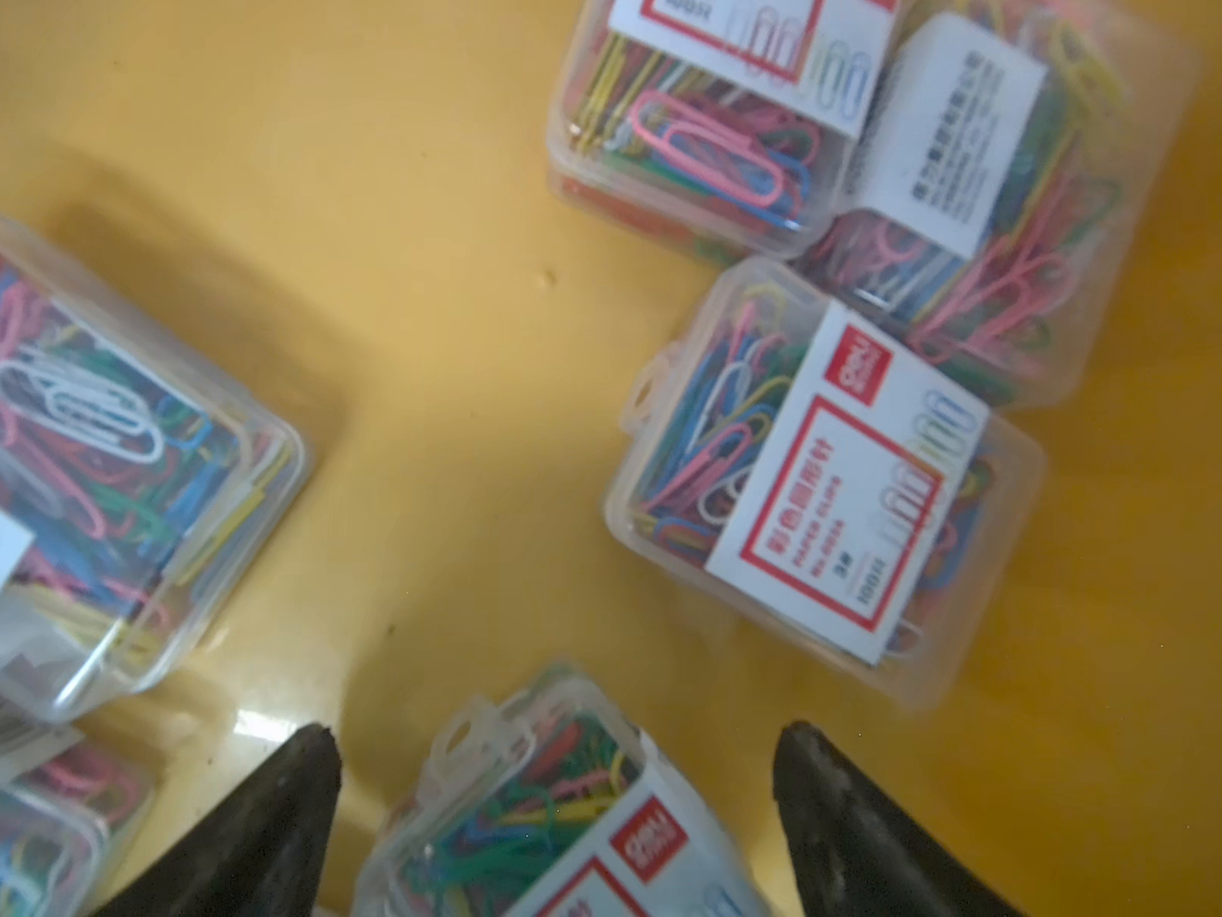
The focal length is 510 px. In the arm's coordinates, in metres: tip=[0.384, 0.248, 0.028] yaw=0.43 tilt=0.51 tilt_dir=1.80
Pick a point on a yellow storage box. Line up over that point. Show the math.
Yellow storage box: at (434, 238)
Spot straight below the gripper: (558, 750)
Error right in the picture: about -0.025 m
Error up in the picture: about 0.092 m
Picture right, in the arm's axes = (cos(yaw), sin(yaw)) = (cos(0.43), sin(0.43)) = (0.909, 0.417)
Picture up, in the arm's axes = (-sin(yaw), cos(yaw)) = (-0.417, 0.909)
Move = error right * picture right + error up * picture up = -0.025 * (0.909, 0.417) + 0.092 * (-0.417, 0.909) = (-0.061, 0.073) m
Goal = tip + move = (0.384, 0.248) + (-0.061, 0.073) = (0.323, 0.321) m
Distance to move = sqrt((-0.061)^2 + 0.073^2) = 0.095 m
Already lined up (within 0.02 m)? 0.095 >= 0.02, so no
